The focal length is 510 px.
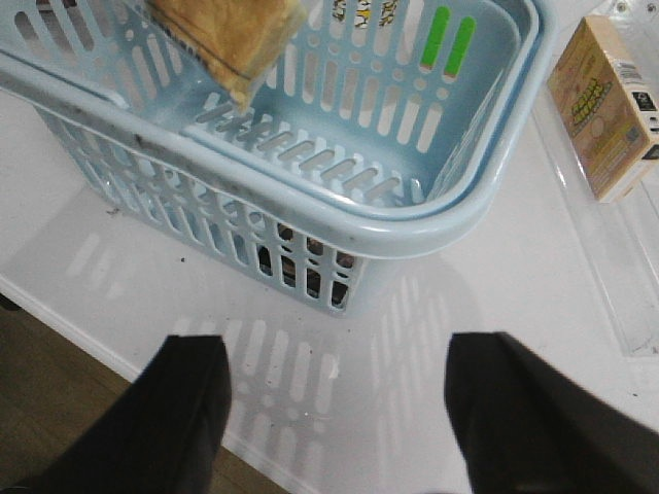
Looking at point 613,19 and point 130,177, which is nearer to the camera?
point 130,177

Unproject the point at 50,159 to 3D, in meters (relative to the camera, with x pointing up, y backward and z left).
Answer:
(0.066, -0.447, 0.241)

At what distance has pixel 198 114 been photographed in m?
0.477

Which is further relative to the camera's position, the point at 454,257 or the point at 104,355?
the point at 454,257

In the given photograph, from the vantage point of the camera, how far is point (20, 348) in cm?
111.9

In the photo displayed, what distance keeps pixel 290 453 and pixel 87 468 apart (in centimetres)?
29.1

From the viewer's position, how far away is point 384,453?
0.344 m

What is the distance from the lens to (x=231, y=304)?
390 millimetres

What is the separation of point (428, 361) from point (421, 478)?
7.9cm

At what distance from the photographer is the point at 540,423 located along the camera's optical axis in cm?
8.4

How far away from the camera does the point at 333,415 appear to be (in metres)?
0.354

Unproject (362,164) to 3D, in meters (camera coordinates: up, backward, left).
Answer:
(0.065, -0.462, -0.033)

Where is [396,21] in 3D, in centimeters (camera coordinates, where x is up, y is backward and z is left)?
(15.4, -36.8, -5.1)

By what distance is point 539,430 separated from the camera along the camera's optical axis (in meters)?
0.082

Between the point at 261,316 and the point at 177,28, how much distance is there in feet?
0.678

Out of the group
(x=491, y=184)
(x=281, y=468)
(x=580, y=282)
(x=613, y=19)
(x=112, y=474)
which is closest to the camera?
(x=112, y=474)

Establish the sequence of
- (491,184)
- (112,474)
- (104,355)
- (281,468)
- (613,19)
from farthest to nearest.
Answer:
1. (613,19)
2. (104,355)
3. (281,468)
4. (491,184)
5. (112,474)

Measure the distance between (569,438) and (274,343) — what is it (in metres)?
0.315

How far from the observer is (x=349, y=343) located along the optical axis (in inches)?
15.00

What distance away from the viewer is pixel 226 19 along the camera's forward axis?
1.007 ft

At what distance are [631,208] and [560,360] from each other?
0.177 metres

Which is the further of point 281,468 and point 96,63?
point 96,63

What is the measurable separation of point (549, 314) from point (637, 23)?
29.4cm
